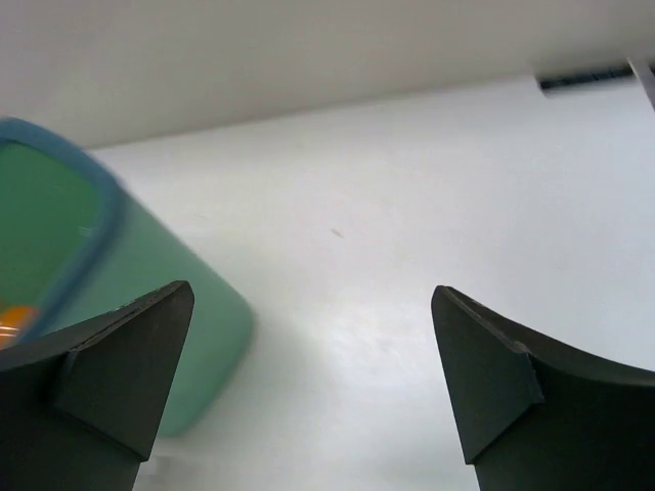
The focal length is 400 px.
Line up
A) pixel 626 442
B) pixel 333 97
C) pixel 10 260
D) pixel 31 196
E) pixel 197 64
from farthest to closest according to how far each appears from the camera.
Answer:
pixel 333 97 → pixel 197 64 → pixel 10 260 → pixel 31 196 → pixel 626 442

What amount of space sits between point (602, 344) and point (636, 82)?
338 millimetres

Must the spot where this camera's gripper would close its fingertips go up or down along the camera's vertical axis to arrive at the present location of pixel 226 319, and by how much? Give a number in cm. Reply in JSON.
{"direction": "down", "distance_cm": 5.1}

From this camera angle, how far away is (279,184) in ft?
1.824

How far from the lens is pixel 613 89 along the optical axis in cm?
48.9

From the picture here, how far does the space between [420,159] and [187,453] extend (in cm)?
44.1

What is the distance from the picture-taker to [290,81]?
1.841 ft

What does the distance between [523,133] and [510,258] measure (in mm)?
172

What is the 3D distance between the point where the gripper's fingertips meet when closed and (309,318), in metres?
0.317

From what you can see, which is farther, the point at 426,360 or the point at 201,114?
the point at 201,114

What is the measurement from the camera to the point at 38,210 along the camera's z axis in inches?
14.81

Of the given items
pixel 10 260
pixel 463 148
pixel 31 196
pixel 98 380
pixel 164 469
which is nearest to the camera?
pixel 98 380

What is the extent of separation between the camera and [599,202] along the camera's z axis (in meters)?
0.432

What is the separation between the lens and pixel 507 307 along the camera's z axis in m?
0.410

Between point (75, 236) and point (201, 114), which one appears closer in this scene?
point (75, 236)

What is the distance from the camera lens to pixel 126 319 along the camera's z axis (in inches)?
4.11

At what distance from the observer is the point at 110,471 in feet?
0.315

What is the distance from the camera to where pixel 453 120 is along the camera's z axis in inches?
20.83

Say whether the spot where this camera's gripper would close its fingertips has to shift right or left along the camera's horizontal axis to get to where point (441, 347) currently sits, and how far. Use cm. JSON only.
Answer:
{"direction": "right", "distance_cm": 4.6}

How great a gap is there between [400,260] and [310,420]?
0.656 feet

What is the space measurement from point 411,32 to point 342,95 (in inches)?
5.05

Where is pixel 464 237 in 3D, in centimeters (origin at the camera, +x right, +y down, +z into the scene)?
(15.5, -1.6, 45.4)

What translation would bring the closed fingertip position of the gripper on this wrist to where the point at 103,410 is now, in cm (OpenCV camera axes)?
(-4.6, 2.1, -5.6)

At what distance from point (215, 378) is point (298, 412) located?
0.312 feet

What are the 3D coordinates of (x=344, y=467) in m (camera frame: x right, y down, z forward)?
(0.016, 0.210, 0.386)

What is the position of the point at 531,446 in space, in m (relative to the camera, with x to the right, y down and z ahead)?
(0.040, 0.038, 0.077)

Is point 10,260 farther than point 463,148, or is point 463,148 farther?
point 463,148
